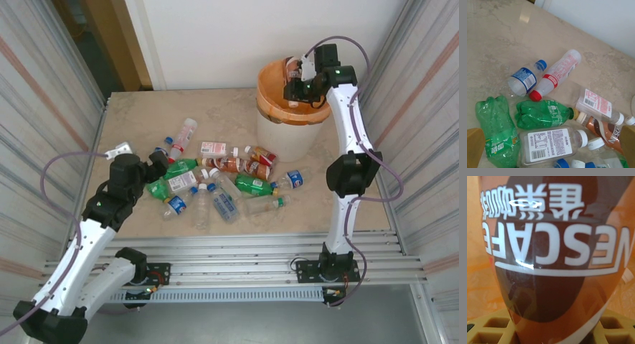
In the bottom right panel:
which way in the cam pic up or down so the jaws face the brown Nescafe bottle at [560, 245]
Up

